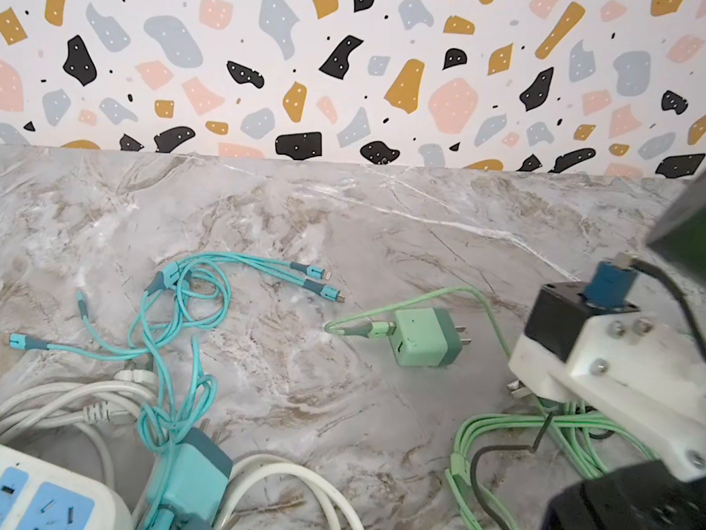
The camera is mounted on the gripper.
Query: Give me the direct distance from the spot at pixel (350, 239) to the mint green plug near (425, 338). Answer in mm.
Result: 141
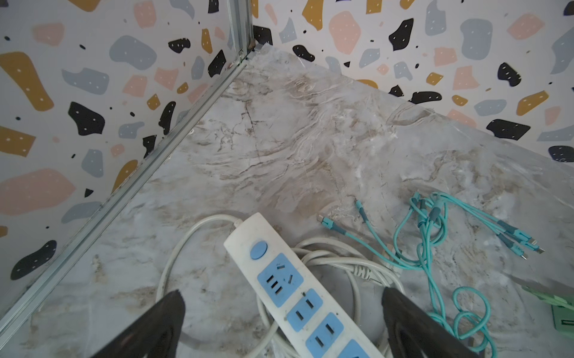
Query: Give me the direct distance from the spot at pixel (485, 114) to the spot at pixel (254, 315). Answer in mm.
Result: 491
